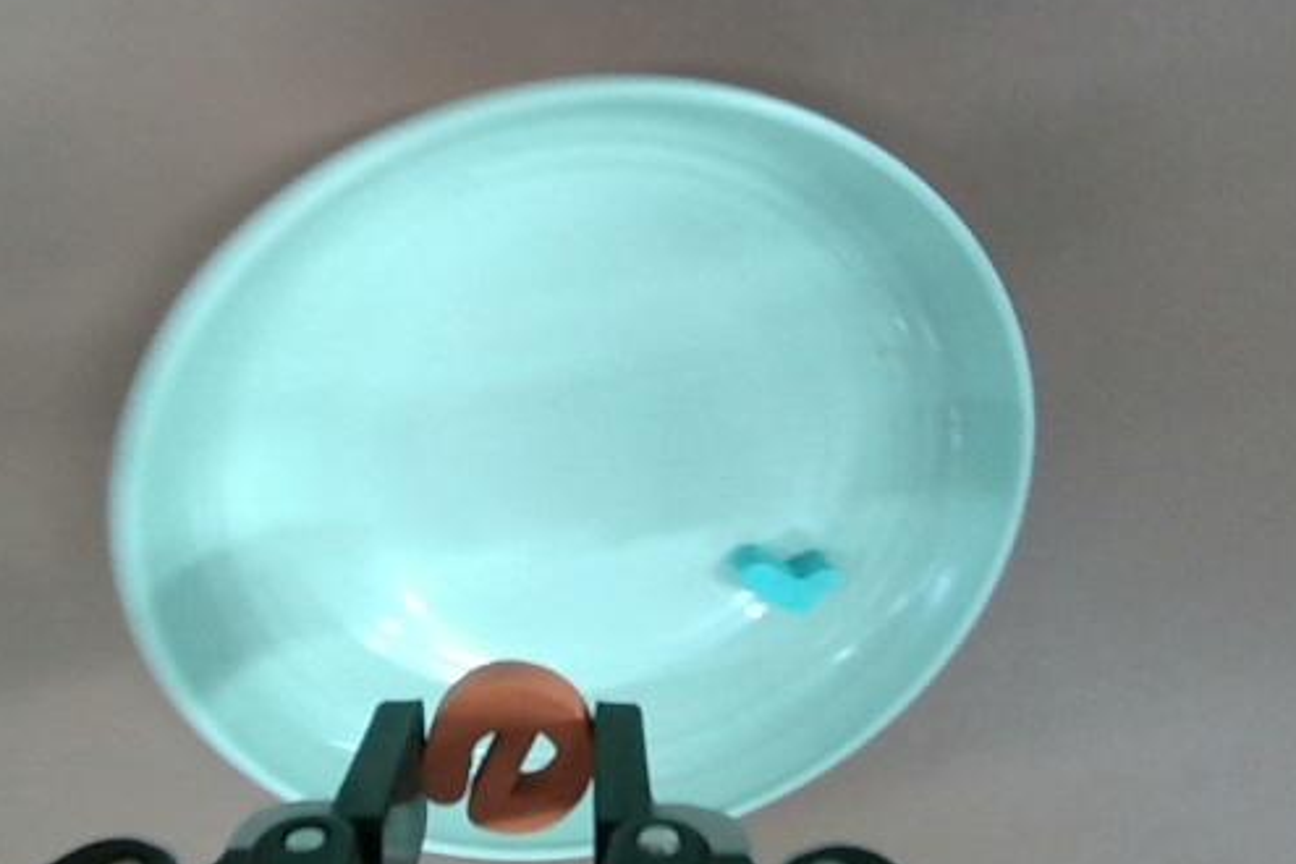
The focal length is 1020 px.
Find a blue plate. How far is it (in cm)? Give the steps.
Pixel: (616, 380)
Edges: (121, 425), (1029, 456)
Size in pixels = sqrt((1029 - 121)**2 + (456 - 425)**2) = 909 px
Actual size ~ 19.0 cm
Depth = focal length * actual size / size in pixels = 1020 * 19.0 / 909 = 21.3 cm
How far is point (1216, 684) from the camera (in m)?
0.317
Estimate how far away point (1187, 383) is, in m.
0.260
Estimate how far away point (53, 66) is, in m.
0.182
